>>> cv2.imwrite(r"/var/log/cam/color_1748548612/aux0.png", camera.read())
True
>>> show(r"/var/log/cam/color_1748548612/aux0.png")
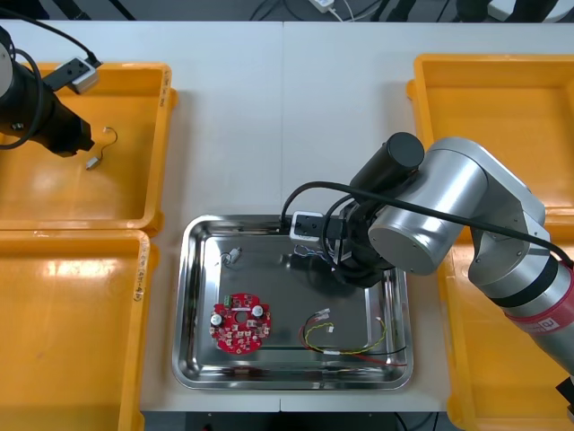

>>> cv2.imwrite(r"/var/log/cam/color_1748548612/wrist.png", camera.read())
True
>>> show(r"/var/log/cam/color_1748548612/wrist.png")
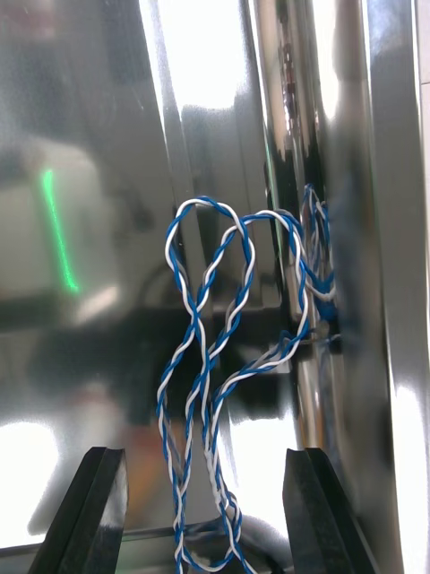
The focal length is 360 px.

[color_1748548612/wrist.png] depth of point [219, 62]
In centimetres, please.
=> roughly 10.2 centimetres
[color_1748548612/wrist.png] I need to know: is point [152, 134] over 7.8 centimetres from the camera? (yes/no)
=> yes
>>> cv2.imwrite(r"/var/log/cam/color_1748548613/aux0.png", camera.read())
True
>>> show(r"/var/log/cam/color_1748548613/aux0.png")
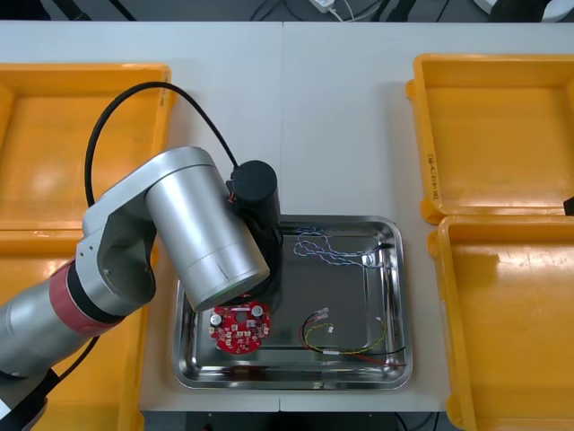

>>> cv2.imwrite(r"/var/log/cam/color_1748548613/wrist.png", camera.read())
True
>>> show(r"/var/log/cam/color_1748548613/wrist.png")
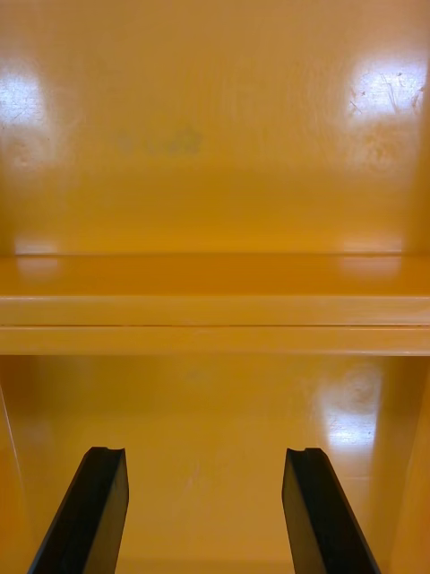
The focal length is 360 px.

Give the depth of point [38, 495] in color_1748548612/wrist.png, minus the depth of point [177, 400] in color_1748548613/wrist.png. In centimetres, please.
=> -12.6 centimetres
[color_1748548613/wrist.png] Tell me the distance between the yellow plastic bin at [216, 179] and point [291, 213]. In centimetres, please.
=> roughly 4.9 centimetres
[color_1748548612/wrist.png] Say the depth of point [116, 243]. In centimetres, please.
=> roughly 11.2 centimetres
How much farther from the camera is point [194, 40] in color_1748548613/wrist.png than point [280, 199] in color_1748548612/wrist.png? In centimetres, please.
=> 7.9 centimetres
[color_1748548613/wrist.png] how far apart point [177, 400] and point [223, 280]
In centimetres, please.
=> roughly 11.6 centimetres
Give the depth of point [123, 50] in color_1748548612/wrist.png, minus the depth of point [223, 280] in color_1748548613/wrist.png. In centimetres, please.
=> -8.0 centimetres
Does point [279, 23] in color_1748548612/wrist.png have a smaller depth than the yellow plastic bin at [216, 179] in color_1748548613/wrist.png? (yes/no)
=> yes
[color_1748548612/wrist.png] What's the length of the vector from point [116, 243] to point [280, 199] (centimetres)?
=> roughly 5.3 centimetres
